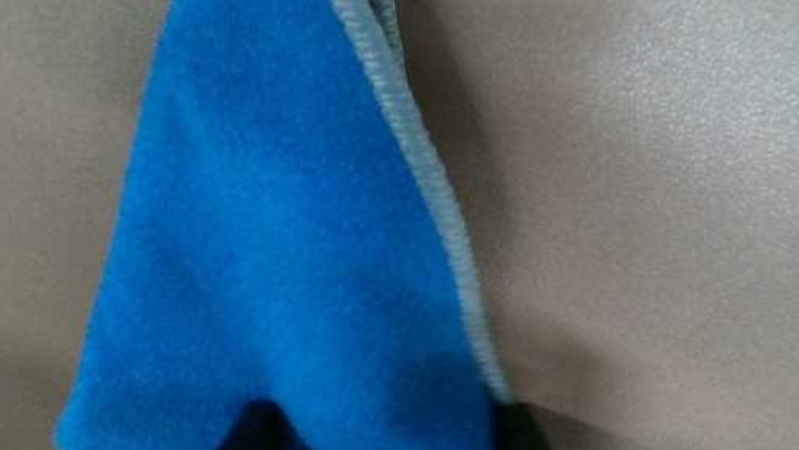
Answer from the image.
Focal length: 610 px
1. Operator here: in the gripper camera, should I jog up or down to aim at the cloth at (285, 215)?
up
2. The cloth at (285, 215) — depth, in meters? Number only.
0.129
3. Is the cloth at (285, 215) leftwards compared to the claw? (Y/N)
Y.
